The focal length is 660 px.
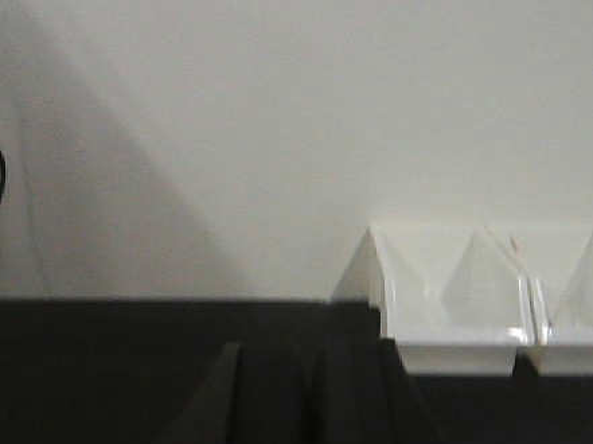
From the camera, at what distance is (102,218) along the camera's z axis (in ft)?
3.00

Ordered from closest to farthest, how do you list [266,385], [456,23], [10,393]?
1. [266,385]
2. [10,393]
3. [456,23]

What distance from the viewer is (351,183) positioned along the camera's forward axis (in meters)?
0.90

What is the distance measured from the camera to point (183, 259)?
3.053 feet

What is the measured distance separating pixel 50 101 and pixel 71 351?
324 mm

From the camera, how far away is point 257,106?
0.87 meters

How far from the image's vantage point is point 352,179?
0.89 metres

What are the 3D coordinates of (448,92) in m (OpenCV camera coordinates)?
(0.197, -0.168, 0.858)

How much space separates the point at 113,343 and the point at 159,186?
21.8cm

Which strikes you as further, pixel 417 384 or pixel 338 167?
pixel 338 167

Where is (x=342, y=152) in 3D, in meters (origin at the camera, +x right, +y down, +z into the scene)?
(0.061, -0.092, 0.883)

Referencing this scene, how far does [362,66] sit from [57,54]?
1.278ft

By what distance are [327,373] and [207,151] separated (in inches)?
31.67

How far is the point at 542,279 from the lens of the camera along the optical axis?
910mm

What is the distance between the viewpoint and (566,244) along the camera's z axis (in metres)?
0.90

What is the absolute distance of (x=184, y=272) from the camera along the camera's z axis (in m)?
0.94

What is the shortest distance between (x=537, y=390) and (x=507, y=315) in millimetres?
85

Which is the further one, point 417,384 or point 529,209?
point 529,209

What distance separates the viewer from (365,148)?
0.88 m

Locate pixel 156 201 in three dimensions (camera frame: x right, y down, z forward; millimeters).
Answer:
(-191, -28, 906)

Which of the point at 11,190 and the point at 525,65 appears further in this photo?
the point at 11,190

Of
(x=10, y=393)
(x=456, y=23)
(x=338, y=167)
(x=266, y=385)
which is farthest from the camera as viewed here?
(x=338, y=167)

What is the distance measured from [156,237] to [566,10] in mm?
611
